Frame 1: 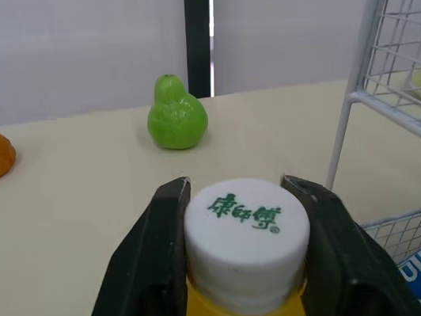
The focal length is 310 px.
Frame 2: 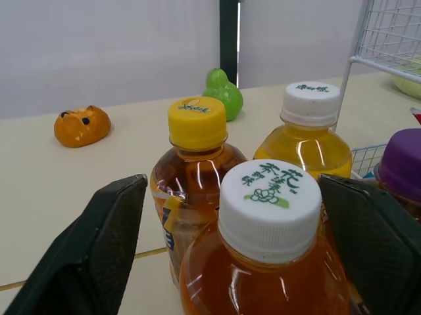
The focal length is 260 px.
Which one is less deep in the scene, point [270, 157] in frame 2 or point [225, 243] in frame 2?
Looks like point [225, 243] in frame 2.
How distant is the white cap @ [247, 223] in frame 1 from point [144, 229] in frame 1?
Straight line: 2.4 cm.
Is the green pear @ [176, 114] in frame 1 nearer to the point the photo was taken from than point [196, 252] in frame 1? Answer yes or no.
no
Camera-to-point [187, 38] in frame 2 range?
I'd say 62.4 cm.
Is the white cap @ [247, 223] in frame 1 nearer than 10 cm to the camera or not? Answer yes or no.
yes
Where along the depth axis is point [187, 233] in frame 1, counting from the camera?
Somewhere near 7.0 cm.
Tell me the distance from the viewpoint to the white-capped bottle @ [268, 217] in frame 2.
Around 6.5 cm.
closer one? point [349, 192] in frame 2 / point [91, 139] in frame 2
Point [349, 192] in frame 2 is in front.
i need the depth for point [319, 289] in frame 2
Roughly 8.0 cm from the viewpoint.
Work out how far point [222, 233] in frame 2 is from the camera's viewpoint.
It's about 7.6 cm away.
